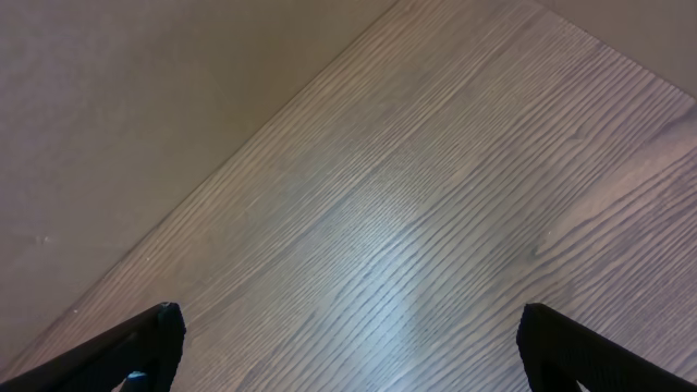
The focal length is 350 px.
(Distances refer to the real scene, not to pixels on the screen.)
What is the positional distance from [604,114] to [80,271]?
71.4cm

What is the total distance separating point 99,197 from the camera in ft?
1.365

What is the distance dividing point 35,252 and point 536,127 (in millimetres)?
618

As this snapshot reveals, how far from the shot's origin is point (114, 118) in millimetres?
357

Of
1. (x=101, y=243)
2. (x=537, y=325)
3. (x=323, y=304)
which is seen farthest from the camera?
(x=101, y=243)

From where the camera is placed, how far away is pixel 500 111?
448 millimetres

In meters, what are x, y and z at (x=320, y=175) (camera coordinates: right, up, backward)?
(-0.034, 0.026, -0.487)

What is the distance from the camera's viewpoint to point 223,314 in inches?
18.66

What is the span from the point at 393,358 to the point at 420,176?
222mm

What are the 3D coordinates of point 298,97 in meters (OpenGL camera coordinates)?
(-0.069, 0.144, -0.524)

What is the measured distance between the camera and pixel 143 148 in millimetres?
409

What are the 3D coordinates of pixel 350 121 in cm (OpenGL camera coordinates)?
(0.7, 10.2, -49.5)

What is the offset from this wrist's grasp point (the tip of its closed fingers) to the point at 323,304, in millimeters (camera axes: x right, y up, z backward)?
(-27, -103, -350)

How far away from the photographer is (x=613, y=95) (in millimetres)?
421

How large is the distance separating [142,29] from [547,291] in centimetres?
48.5

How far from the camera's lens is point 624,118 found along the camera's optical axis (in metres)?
0.412

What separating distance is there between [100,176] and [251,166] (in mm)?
185

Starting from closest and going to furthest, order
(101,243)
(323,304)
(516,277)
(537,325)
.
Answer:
(537,325), (516,277), (323,304), (101,243)

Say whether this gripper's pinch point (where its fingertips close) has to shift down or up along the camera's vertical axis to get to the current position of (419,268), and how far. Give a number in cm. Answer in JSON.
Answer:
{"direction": "down", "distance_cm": 5.4}

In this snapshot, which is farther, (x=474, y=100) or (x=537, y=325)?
(x=474, y=100)

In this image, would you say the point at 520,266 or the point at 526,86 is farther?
the point at 526,86

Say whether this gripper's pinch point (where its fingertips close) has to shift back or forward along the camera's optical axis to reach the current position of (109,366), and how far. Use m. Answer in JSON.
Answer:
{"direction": "back", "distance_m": 0.027}

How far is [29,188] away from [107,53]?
16.3cm

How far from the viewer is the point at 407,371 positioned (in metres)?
0.404

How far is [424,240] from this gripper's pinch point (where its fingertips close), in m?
0.353

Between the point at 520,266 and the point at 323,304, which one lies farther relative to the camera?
the point at 323,304

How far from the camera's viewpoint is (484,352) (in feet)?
1.279
